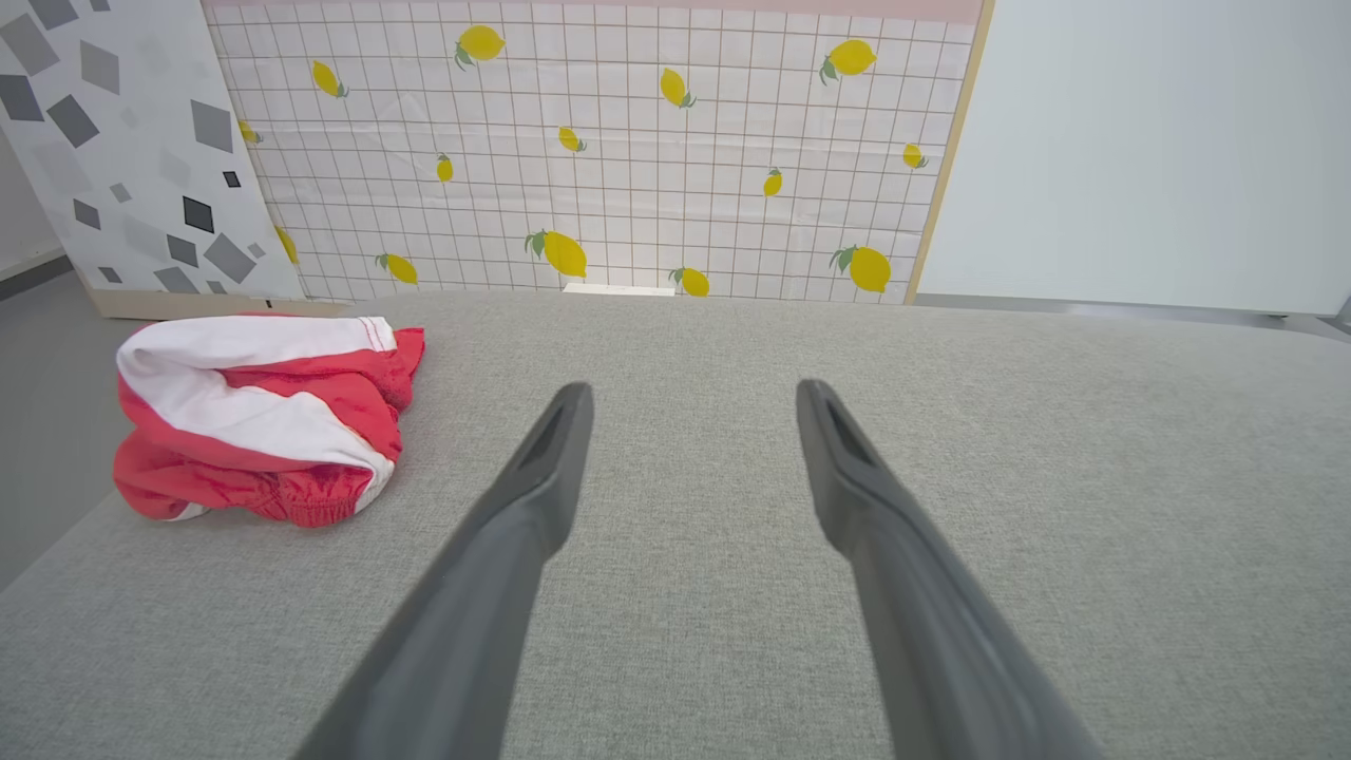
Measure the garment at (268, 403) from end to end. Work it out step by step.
Physical span: about 10.9 cm
Endpoints: (266, 517), (271, 315)
Span in pixels = sqrt((271 - 266)^2 + (517 - 315)^2) = 202 px
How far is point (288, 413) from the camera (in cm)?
25.2
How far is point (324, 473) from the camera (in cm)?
24.9
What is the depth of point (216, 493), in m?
0.249
